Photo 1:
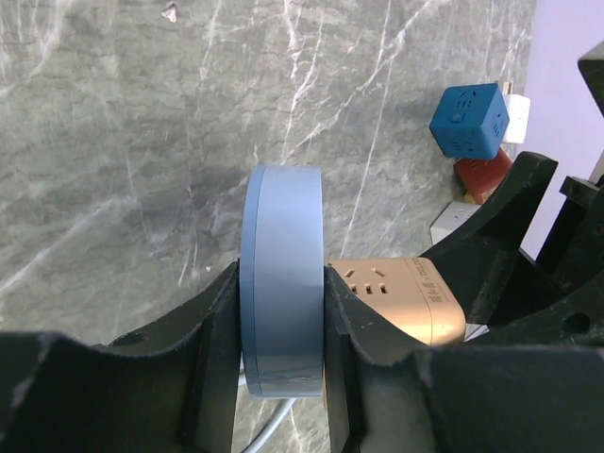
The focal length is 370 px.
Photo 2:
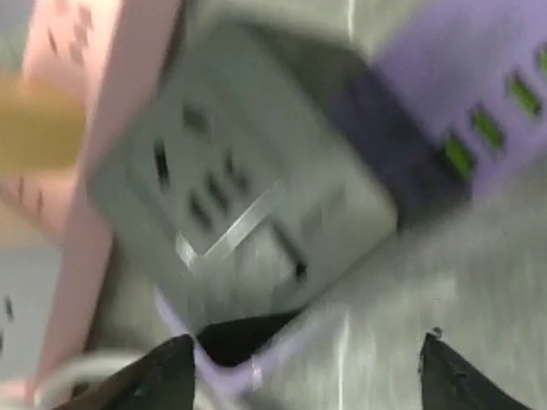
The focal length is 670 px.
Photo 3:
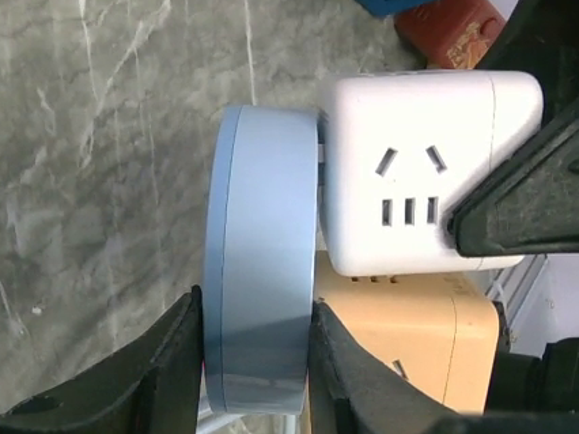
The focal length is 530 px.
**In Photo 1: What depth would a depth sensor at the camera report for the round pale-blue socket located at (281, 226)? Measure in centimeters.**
12.5 cm

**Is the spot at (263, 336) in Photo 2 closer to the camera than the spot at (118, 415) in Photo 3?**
no

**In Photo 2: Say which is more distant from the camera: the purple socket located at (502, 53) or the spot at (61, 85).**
the spot at (61, 85)

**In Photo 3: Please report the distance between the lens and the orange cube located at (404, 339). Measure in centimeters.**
15.6 cm

